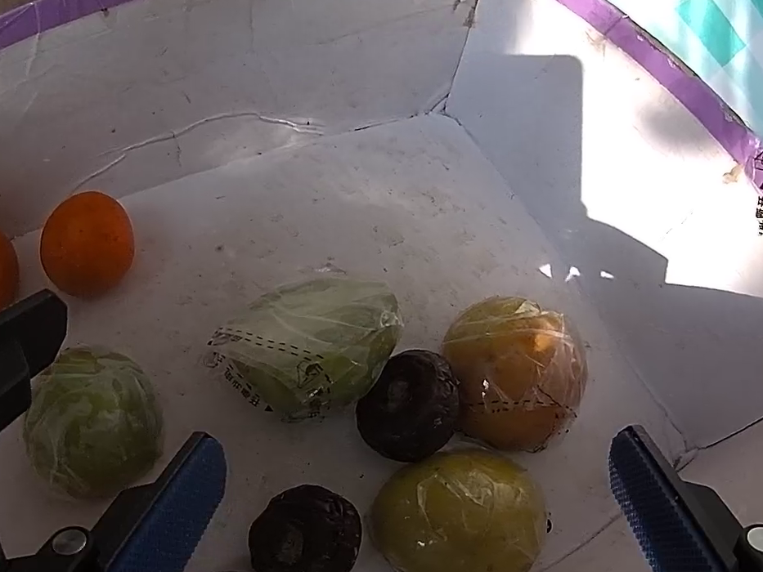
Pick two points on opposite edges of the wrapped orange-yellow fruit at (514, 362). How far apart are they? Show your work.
True span: about 6.2 cm
Endpoints: (499, 298), (536, 450)
Span in pixels = sqrt((536 - 499)^2 + (450 - 298)^2) = 156 px
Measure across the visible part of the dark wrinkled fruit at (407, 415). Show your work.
True span: about 4.1 cm
Endpoints: (380, 454), (446, 362)
Span in pixels = sqrt((446 - 380)^2 + (454 - 362)^2) = 113 px
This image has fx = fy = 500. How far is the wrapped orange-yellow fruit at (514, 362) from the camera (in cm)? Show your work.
Distance = focal length * true span / span in pixels = 500 * 6.2 / 156 = 19.9 cm
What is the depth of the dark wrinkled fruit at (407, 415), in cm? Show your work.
Distance = focal length * true span / span in pixels = 500 * 4.1 / 113 = 18.1 cm
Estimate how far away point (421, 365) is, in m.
0.176
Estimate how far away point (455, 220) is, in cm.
25.4
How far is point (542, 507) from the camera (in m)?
0.169
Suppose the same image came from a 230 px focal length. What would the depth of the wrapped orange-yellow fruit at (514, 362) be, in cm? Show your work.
Distance = focal length * true span / span in pixels = 230 * 6.2 / 156 = 9.1 cm
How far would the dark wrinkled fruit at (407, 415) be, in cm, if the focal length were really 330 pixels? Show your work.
Distance = focal length * true span / span in pixels = 330 * 4.1 / 113 = 12.0 cm
